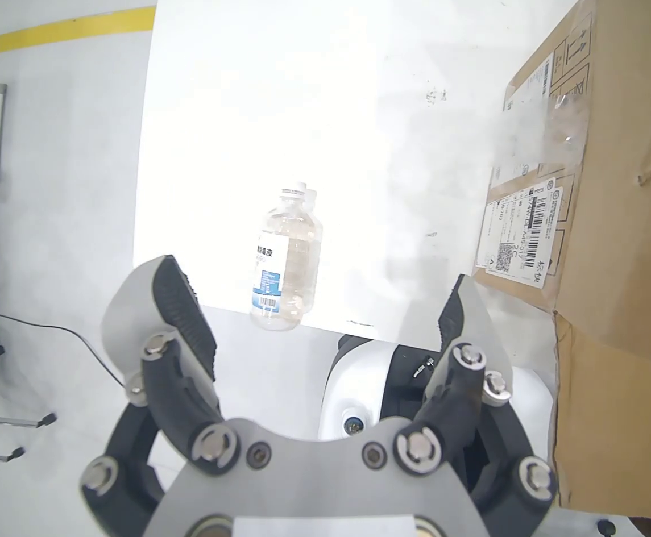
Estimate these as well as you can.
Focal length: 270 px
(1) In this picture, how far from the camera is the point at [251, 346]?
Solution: About 103.2 cm.
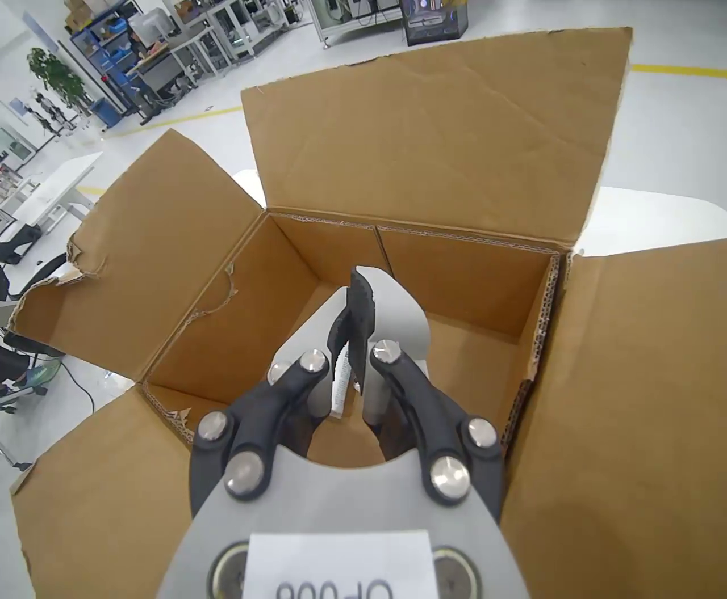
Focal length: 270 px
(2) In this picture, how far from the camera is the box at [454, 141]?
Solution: About 18.1 cm.
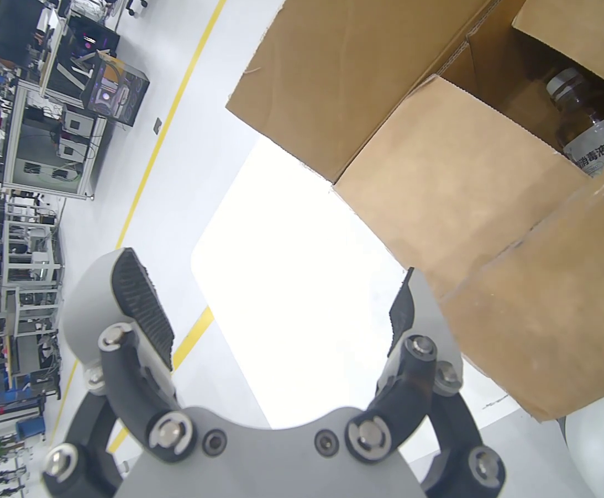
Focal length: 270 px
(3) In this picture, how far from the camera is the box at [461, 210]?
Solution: About 20.2 cm.
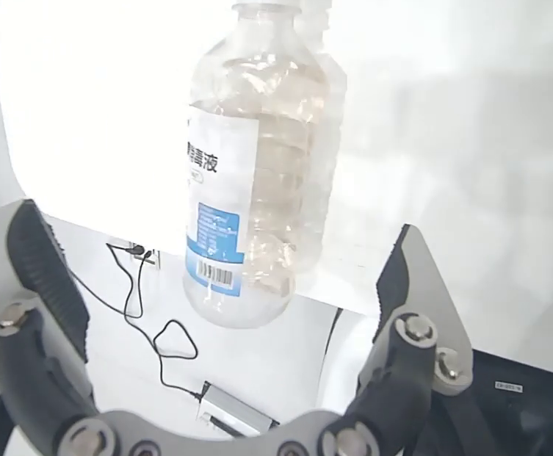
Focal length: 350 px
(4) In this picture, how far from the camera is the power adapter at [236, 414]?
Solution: About 117.9 cm.
